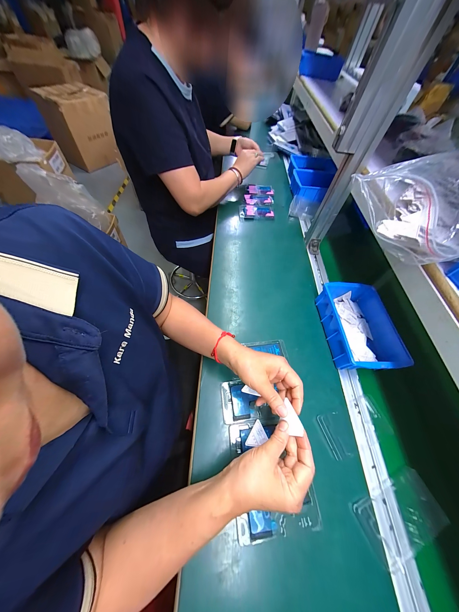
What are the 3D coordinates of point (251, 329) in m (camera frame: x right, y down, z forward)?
(0.053, 0.056, 0.456)

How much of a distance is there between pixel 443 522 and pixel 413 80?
71.2 centimetres

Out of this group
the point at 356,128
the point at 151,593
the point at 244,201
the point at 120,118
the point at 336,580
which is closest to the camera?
the point at 151,593

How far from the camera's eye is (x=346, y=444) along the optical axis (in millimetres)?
343

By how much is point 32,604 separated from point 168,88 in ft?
2.862

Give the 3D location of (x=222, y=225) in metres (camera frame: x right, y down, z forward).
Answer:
(-0.025, -0.273, 0.657)

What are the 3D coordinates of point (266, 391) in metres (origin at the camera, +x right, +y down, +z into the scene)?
(0.054, 0.125, 0.281)

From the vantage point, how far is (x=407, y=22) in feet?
0.894

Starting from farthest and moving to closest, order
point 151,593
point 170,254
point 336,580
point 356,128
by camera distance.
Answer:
point 170,254
point 356,128
point 336,580
point 151,593

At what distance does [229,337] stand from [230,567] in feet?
1.039

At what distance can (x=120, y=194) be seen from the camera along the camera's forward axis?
1.939m

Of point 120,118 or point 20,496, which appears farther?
point 120,118

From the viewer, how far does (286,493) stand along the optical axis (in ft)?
0.729

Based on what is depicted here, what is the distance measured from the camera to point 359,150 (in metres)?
0.400

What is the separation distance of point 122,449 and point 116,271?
209 millimetres

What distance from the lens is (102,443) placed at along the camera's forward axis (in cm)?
20.2

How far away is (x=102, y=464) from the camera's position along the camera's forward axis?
0.653ft

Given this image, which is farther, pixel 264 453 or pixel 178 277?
pixel 178 277

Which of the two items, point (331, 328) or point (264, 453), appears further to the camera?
point (331, 328)

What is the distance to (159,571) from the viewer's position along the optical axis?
222mm

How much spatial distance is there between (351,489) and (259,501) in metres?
0.204

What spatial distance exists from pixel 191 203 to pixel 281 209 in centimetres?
33.7

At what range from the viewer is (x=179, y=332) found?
0.387 meters
